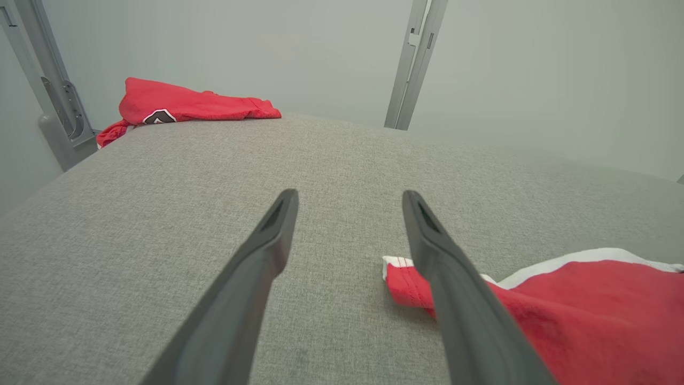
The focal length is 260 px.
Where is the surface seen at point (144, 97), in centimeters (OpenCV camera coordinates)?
(-29.9, -13.1, 39.1)

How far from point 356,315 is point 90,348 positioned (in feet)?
0.535

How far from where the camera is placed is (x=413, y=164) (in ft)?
1.121

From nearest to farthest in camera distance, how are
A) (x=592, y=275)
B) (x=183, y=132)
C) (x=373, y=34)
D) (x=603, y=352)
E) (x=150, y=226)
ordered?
(x=603, y=352)
(x=592, y=275)
(x=150, y=226)
(x=183, y=132)
(x=373, y=34)

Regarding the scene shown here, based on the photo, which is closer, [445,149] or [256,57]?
[445,149]

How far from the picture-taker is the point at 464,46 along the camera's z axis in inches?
24.86

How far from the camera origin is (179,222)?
0.727 feet

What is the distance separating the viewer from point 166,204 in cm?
23.6

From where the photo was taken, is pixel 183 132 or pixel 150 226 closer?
pixel 150 226

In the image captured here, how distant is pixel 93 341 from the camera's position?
149 millimetres

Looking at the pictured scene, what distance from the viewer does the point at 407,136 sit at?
16.95 inches

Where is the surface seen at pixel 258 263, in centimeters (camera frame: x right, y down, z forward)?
(-2.3, 2.2, 7.3)

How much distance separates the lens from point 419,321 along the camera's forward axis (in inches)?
7.14

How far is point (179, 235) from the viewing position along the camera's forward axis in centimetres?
21.2

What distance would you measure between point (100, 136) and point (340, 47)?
53.3 centimetres

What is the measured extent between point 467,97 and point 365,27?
327 mm

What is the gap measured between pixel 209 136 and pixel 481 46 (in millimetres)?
650

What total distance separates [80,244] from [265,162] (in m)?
0.174

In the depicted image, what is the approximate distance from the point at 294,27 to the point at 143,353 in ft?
2.270

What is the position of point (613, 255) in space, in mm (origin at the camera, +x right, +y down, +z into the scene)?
(227, 60, 206)

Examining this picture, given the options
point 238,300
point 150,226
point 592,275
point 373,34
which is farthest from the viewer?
point 373,34

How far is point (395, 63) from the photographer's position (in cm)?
66.9

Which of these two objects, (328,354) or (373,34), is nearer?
(328,354)
